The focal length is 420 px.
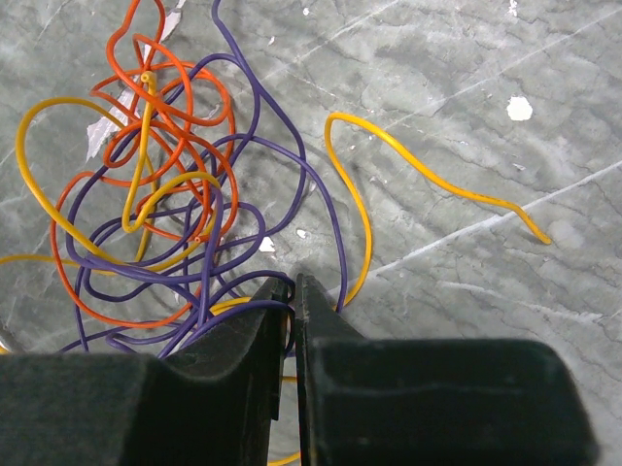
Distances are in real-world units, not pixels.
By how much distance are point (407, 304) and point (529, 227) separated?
0.045 m

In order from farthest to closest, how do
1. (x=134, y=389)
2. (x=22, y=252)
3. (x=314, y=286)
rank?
(x=22, y=252), (x=314, y=286), (x=134, y=389)

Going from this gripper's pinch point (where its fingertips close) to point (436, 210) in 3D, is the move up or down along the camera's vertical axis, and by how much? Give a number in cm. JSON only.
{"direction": "up", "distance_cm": 2.5}

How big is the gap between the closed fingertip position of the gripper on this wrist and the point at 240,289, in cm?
2.5

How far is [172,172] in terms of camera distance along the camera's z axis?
0.538ft

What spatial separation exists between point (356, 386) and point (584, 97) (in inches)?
4.92

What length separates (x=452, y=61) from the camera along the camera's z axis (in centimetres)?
12.9

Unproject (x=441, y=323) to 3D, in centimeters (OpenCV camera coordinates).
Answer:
(4.3, 3.0, 14.0)

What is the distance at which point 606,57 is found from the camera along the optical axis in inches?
4.58

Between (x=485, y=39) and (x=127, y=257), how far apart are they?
0.157 meters

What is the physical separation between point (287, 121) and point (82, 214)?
104 millimetres

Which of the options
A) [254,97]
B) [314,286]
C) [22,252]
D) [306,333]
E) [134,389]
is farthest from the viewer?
[22,252]

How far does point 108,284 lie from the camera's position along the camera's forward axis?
18.5 centimetres

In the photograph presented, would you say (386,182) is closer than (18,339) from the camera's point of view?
Yes

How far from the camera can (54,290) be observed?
196mm

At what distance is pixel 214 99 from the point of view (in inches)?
6.16

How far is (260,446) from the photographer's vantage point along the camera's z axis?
0.079 metres

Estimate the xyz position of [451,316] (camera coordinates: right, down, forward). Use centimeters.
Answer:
(4.6, 2.8, 13.9)

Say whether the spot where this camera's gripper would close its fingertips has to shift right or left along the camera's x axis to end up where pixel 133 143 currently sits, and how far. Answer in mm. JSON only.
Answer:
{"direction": "left", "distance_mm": 65}

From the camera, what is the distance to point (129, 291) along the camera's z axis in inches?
7.15

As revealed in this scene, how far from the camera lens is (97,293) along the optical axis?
0.181 meters

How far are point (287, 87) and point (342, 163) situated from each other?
33 mm

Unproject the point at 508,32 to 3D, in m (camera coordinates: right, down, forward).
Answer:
(0.058, -0.059, 0.123)

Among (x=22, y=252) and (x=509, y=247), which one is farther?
(x=22, y=252)

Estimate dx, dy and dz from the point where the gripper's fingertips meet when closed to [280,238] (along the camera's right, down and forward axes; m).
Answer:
(-0.005, -0.016, 0.006)

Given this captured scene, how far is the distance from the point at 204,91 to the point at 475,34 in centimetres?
9.5

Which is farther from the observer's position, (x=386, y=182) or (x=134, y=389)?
(x=386, y=182)
